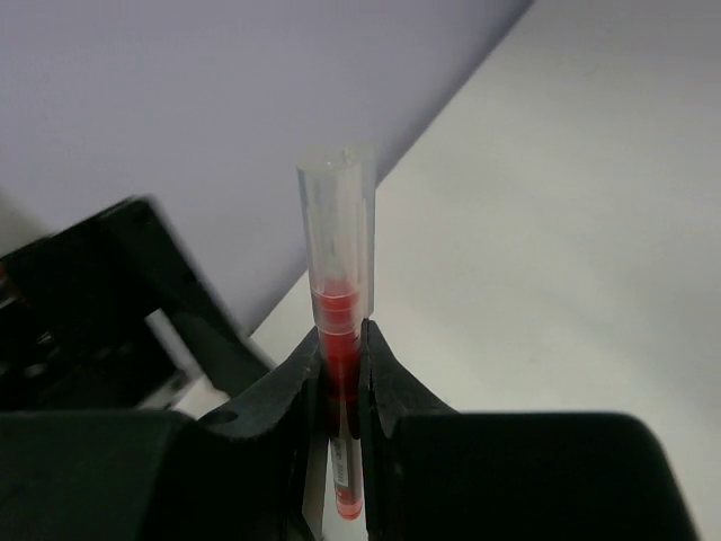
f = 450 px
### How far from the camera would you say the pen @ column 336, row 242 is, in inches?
3.6

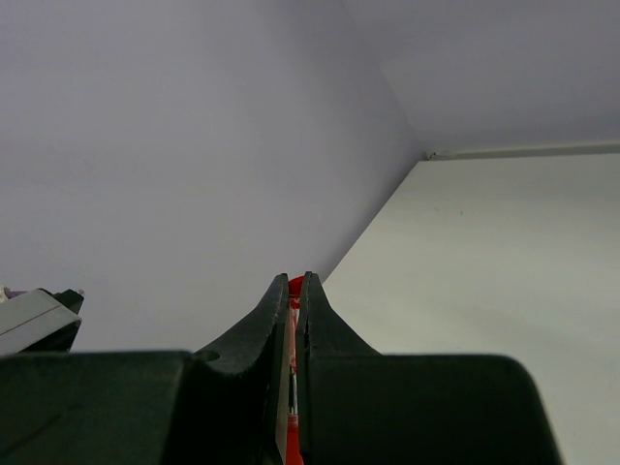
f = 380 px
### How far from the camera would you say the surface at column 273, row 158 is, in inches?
25.3

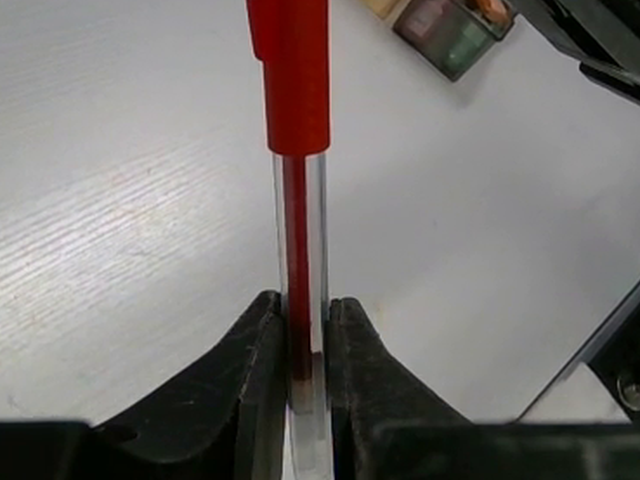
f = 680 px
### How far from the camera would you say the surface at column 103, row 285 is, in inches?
15.0

